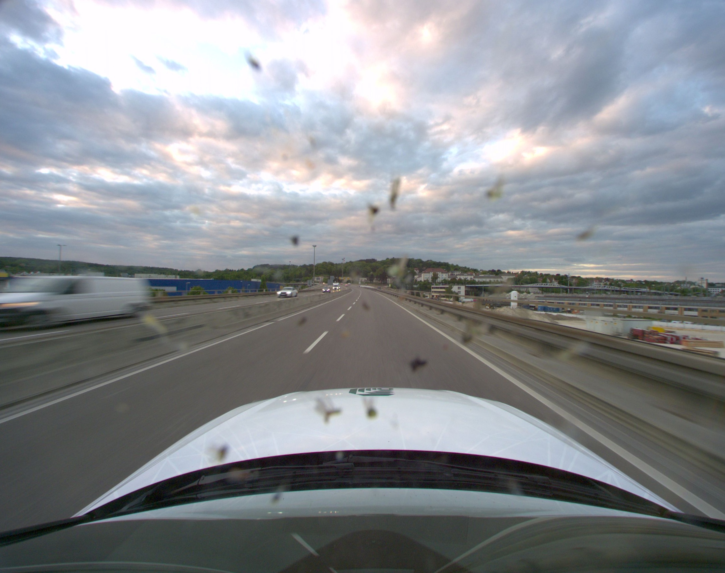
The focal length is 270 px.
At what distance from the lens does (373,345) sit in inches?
273

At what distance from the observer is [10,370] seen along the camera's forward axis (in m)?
4.19

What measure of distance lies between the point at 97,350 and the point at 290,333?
4.53m

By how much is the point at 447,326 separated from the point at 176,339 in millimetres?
8442

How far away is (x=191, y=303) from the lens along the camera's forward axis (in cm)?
2180

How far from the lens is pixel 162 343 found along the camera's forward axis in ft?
23.1

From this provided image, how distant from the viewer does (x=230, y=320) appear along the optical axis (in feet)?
35.2

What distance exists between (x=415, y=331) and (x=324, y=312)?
8.44 metres

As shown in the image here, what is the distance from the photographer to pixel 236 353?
6.33 metres

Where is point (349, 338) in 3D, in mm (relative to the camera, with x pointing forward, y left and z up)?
(7908, 533, -1551)

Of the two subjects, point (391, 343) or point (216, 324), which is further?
point (216, 324)

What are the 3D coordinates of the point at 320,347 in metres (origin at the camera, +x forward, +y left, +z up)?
(6.88, 1.18, -1.55)

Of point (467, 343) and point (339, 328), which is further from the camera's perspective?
point (339, 328)

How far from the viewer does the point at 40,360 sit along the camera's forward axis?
456 cm

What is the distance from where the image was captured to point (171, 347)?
6794 millimetres

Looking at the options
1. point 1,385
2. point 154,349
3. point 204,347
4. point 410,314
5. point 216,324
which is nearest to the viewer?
point 1,385

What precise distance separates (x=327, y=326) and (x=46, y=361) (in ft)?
22.8

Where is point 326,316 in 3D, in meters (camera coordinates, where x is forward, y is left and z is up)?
(14.11, 2.15, -1.63)

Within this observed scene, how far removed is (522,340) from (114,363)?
333 inches

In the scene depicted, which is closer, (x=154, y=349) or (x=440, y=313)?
(x=154, y=349)

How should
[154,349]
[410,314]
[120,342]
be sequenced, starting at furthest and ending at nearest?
[410,314], [154,349], [120,342]

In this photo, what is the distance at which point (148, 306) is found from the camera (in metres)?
13.6

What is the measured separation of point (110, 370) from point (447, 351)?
265 inches
